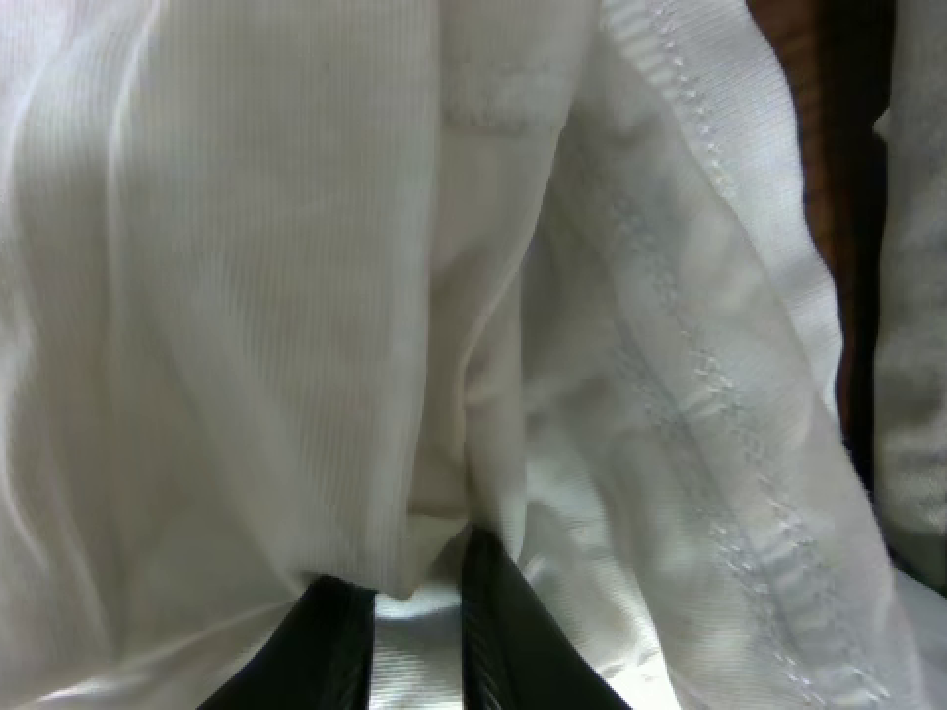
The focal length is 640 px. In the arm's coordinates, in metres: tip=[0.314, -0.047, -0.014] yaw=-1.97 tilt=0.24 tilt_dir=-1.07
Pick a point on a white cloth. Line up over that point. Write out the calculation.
White cloth: at (251, 314)
Where the gripper would land: (416, 586)
Offset right in the image ≈ -0.021 m
Offset up in the image ≈ 0.042 m
Image right, in the arm's axes = (cos(yaw), sin(yaw)) = (cos(-1.97), sin(-1.97)) = (-0.389, -0.921)
Image up, in the arm's axes = (-sin(yaw), cos(yaw)) = (0.921, -0.389)
Move = offset right × image right + offset up × image up = -0.021 × (-0.389, -0.921) + 0.042 × (0.921, -0.389) = (0.047, 0.003) m
Target = tip + move = (0.314, -0.047) + (0.047, 0.003) = (0.361, -0.044) m
Distance to move = √(0.047² + 0.003²) = 0.047 m
Lined up already (within 0.02 m)? 0.047 ≥ 0.02, so no
